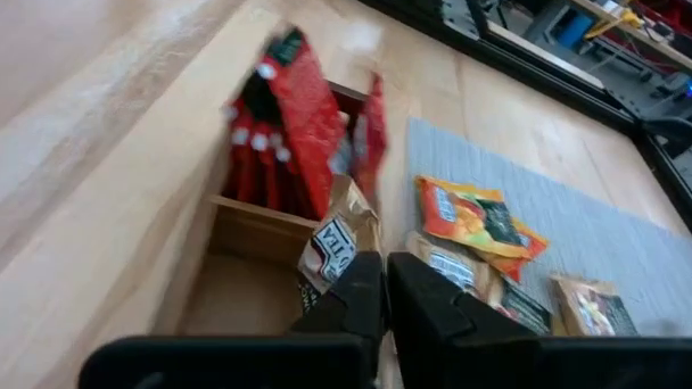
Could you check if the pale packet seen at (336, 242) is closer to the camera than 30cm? Yes.
